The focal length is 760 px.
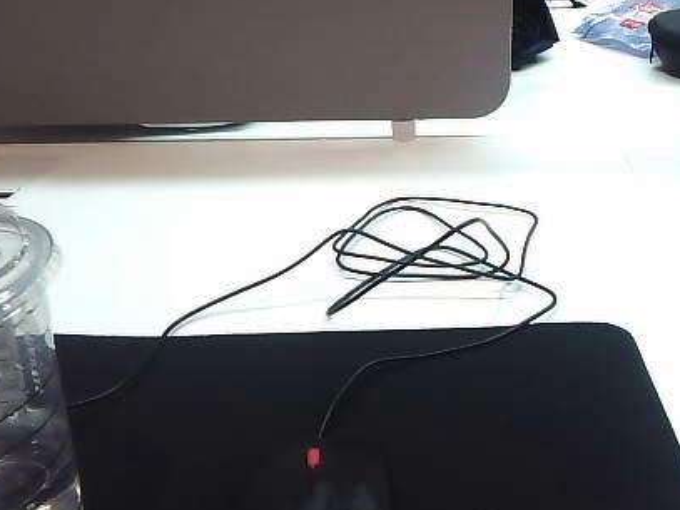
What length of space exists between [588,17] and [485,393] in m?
0.831

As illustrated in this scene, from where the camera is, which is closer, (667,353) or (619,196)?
(667,353)

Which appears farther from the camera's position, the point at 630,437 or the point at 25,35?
the point at 25,35

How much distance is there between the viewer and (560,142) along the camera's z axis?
0.676 m

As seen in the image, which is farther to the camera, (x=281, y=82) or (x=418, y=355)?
(x=281, y=82)

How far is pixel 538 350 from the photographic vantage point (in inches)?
15.48

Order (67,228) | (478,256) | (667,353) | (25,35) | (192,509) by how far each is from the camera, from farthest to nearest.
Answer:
(25,35)
(67,228)
(478,256)
(667,353)
(192,509)

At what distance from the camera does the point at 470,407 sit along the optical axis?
1.174 ft

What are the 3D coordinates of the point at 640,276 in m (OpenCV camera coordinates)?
(0.186, 0.014, 0.456)

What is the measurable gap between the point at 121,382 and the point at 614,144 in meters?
0.468

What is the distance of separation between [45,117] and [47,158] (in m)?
0.045

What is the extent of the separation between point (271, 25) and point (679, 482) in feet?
1.690

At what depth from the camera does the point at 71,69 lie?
2.395ft

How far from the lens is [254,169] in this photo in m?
0.675

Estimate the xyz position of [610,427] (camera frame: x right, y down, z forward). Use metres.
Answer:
(0.122, 0.078, 0.336)

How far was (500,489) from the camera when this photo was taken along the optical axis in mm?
311

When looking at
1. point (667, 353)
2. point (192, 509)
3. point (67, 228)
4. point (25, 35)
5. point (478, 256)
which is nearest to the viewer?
point (192, 509)

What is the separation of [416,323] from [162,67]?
1.333ft

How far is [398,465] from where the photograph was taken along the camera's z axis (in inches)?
12.95

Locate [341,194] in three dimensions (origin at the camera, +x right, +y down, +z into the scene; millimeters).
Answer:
(1, -48, 609)

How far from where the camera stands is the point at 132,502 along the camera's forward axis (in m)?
0.328

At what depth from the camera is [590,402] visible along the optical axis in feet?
1.156

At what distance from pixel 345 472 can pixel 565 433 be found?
0.341 feet
